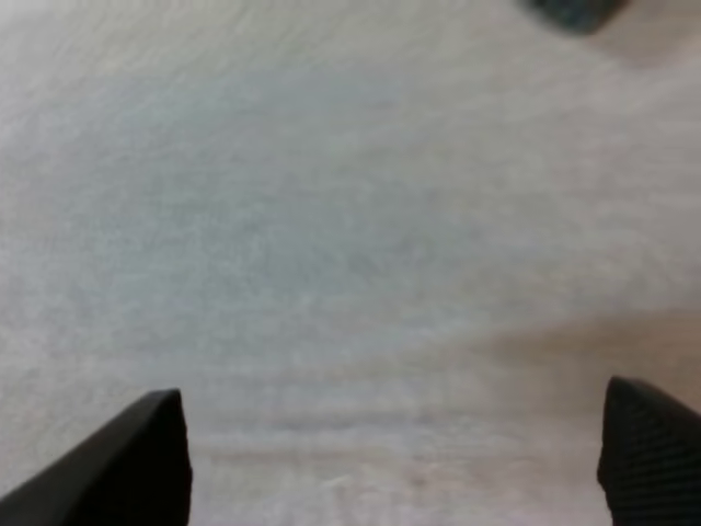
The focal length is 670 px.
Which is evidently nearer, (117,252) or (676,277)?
(676,277)

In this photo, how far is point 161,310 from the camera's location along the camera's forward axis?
1.339 feet

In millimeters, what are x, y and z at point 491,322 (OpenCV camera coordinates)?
(68, 25, 341)

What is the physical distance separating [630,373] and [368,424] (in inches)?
5.16

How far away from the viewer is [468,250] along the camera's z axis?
0.354 metres

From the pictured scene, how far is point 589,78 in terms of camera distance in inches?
13.90

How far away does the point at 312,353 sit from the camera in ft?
1.211

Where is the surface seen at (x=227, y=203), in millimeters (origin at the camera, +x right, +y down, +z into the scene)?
(-81, -43, 410)

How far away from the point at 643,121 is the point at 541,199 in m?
0.063

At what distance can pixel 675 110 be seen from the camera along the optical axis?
1.101ft

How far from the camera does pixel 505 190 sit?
355mm

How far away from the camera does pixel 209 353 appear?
390mm

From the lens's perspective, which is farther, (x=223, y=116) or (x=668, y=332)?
(x=223, y=116)

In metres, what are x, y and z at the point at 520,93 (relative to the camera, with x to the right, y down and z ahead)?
(0.088, -0.097, 0.364)

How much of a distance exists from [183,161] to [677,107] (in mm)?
287

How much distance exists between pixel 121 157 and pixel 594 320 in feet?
1.031

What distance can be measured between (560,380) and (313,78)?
229 mm

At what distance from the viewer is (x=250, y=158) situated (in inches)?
16.23

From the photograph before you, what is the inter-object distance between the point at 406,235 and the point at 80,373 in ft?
0.726

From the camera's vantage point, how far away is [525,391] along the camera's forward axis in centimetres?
32.8
